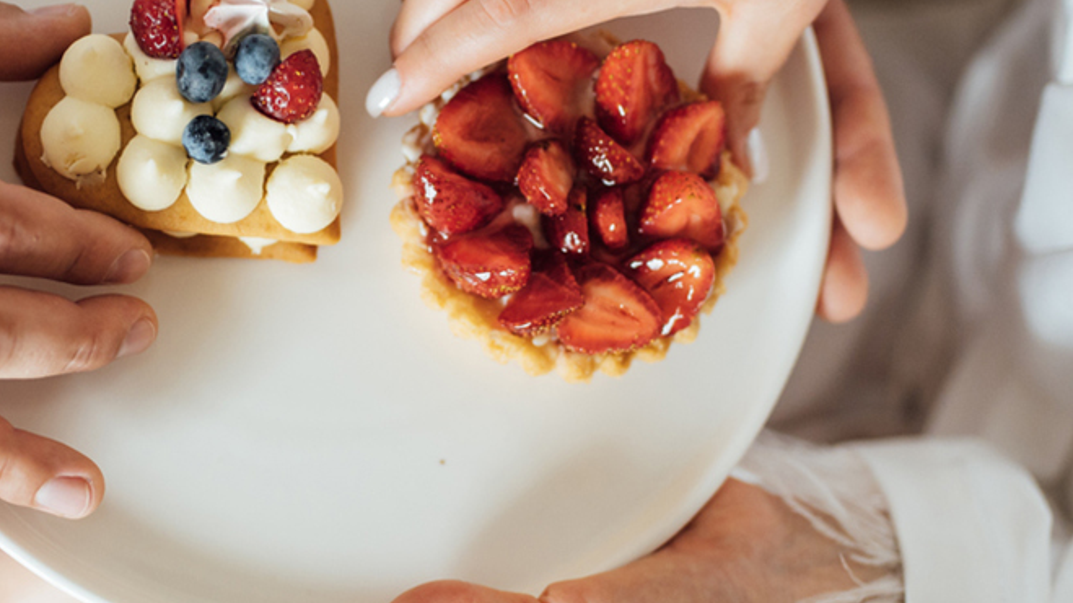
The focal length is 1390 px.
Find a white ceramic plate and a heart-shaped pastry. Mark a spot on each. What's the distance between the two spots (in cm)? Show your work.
White ceramic plate: pixel (336, 347), depth ≈ 37.2 cm
Heart-shaped pastry: pixel (202, 111), depth ≈ 35.8 cm
Gap across the image ≈ 7.0 cm
Depth gap = 37.2 - 35.8 = 1.4 cm
Distance = sqrt(gap across the image^2 + depth gap^2) = sqrt(7.0^2 + 1.4^2) = 7.1 cm
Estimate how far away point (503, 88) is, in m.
0.378
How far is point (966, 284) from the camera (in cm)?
48.3
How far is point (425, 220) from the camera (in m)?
0.368
